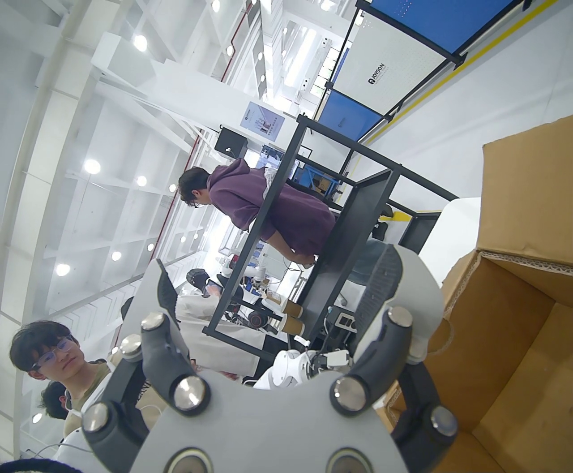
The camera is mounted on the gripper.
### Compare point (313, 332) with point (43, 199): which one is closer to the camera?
Point (313, 332).

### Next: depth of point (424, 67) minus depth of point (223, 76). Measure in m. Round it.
-2.3 meters.

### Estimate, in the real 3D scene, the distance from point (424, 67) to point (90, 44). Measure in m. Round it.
3.5 meters.

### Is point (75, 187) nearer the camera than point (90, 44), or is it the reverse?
Point (90, 44).

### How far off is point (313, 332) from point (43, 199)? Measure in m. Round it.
3.6 meters.

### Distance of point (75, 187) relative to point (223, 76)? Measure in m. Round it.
3.3 meters.

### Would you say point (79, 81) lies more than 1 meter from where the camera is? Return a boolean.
True

